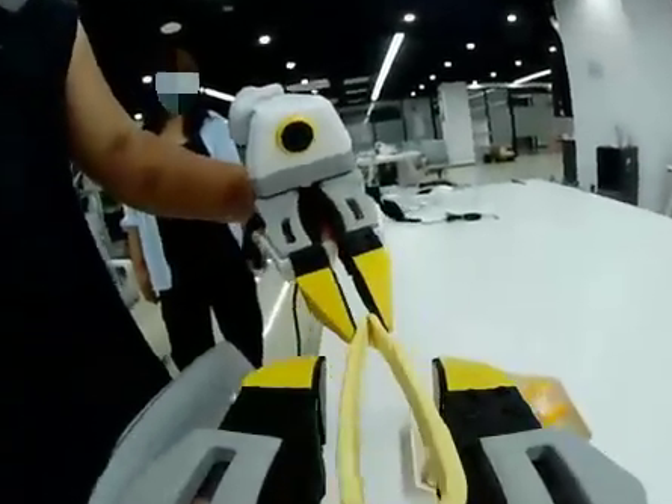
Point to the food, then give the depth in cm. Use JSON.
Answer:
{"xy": [556, 403], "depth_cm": 29.3}

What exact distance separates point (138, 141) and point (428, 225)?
1.033 m

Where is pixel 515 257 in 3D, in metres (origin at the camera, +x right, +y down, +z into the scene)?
(0.473, 0.023, 0.752)

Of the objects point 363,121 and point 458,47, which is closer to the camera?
point 458,47

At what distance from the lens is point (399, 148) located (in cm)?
548.7

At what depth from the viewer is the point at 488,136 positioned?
509.4 centimetres

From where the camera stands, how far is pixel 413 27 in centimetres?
345.5

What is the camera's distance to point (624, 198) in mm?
1792

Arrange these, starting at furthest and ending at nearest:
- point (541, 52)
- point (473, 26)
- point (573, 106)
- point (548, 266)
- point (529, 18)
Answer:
point (541, 52), point (473, 26), point (529, 18), point (573, 106), point (548, 266)

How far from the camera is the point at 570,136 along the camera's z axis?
266.8 centimetres

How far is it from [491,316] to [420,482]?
37.5cm

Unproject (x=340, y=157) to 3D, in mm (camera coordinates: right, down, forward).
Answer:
(2, -70, 230)

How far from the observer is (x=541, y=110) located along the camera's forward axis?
446.7 centimetres

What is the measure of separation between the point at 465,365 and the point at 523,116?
6261 millimetres

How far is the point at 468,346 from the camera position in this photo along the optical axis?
1.591ft

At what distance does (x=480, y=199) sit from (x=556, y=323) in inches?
40.96

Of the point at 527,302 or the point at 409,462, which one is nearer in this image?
the point at 409,462

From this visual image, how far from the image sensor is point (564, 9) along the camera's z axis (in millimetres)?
1846
